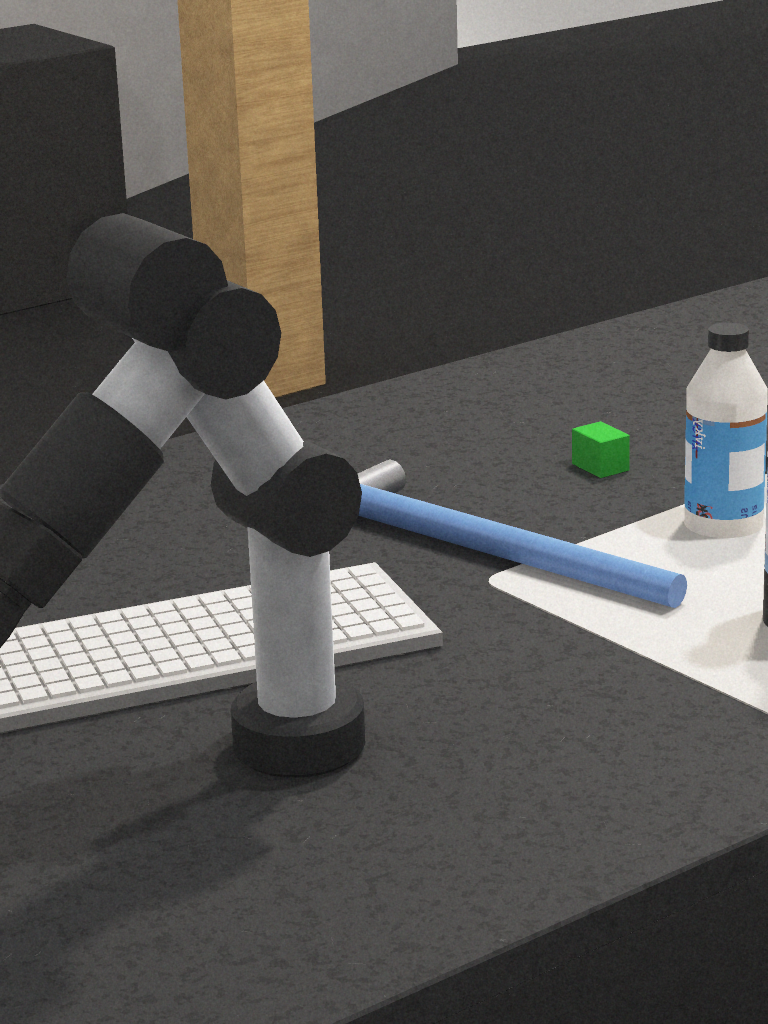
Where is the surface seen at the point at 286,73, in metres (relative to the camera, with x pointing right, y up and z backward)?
(-0.168, 0.757, -4.016)

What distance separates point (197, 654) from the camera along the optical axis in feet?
5.168

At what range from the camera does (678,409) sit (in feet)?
6.676

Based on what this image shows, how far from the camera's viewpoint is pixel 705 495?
1759 mm

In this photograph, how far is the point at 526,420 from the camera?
2.022 meters

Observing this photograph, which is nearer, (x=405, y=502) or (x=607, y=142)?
(x=405, y=502)

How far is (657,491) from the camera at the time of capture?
186.1 cm

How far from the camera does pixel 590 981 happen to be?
2.474 meters

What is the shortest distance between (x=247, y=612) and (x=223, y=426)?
0.309m

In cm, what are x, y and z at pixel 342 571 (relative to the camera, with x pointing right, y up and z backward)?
(-3.0, -4.3, -169.4)

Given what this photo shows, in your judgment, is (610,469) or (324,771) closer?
(324,771)

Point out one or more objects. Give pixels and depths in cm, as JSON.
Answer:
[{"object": "block", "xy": [600, 449], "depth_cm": 188.1}, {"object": "bottle", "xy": [725, 439], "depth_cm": 173.6}]

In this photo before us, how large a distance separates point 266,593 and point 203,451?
1.885 feet

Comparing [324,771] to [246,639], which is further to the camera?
[246,639]

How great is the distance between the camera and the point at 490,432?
1998 millimetres

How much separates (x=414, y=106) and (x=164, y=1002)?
5.331 m

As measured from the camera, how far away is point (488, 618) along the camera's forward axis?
65.02 inches

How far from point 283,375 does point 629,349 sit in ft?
6.749
